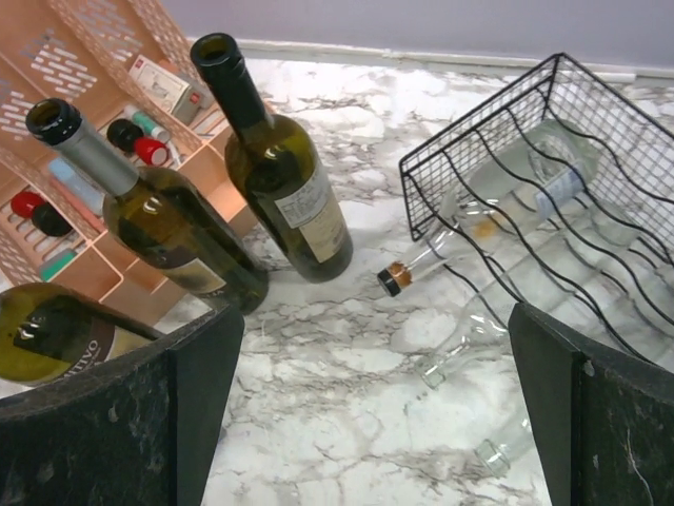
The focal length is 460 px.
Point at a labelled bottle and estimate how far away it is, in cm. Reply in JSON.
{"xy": [274, 166], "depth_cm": 34.7}
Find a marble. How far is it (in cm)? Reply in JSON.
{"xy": [345, 436], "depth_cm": 45.1}
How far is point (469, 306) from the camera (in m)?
0.473
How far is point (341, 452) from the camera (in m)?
0.445
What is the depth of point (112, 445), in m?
0.079
